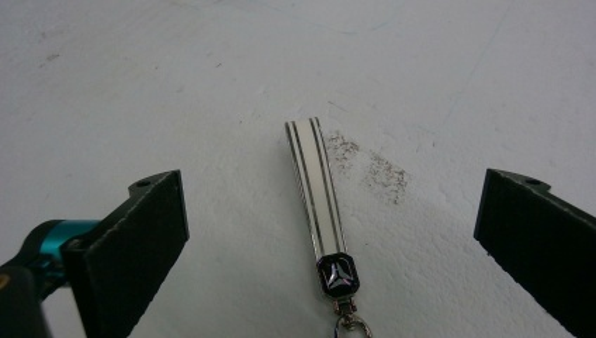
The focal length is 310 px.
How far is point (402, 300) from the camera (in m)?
0.128
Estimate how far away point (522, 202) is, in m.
0.078
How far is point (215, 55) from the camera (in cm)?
21.4
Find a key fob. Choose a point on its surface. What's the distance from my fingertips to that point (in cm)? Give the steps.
Where the fingertips would meet: pixel (321, 192), depth ≈ 11.2 cm
Key fob: pixel (319, 197), depth ≈ 14.0 cm
Forward = object depth - fingertip depth = 14.0 - 11.2 = 2.8 cm
Right of the fingertips ≈ 0.2 cm
Down from the fingertips ≈ 0.5 cm
Total distance = √(forward² + right² + down²) = √(2.8² + 0.2² + 0.5²) = 2.9 cm
